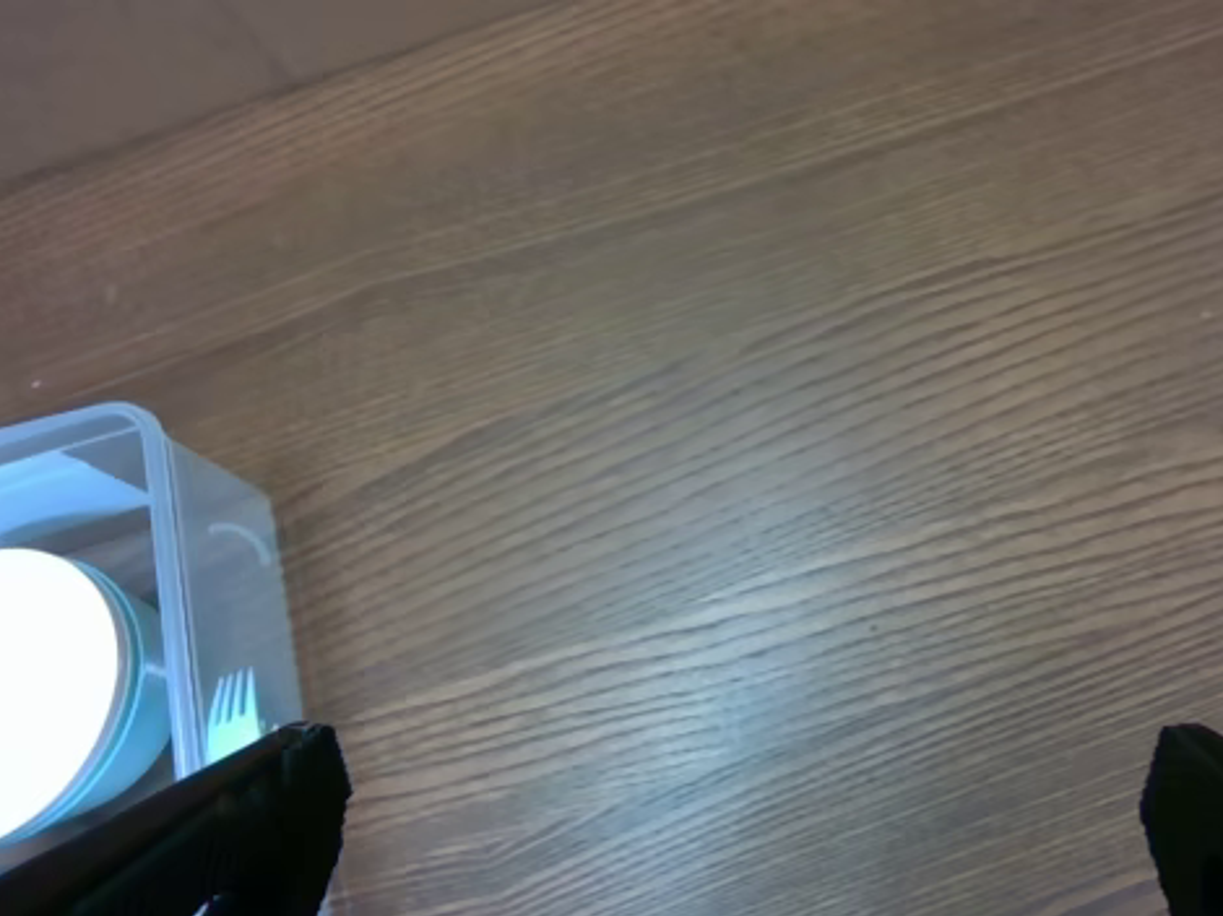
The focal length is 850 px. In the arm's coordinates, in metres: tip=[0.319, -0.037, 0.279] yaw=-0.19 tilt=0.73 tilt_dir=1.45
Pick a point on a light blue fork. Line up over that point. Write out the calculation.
Light blue fork: pixel (232, 716)
Where the gripper would land: (776, 739)
Offset right in the picture ~ -0.214 m
Offset up in the picture ~ 0.007 m
Picture right, in the arm's axes = (cos(yaw), sin(yaw)) = (cos(-0.19), sin(-0.19)) = (0.982, -0.189)
Picture up, in the arm's axes = (-sin(yaw), cos(yaw)) = (0.189, 0.982)
Move = offset right * picture right + offset up * picture up = -0.214 * (0.982, -0.189) + 0.007 * (0.189, 0.982) = (-0.209, 0.047) m
Target = tip + move = (0.319, -0.037) + (-0.209, 0.047) = (0.110, 0.010) m
Length of the move = sqrt((-0.209)**2 + 0.047**2) = 0.214 m
Lined up to begin with (within 0.02 m)? 0.214 >= 0.02, so no
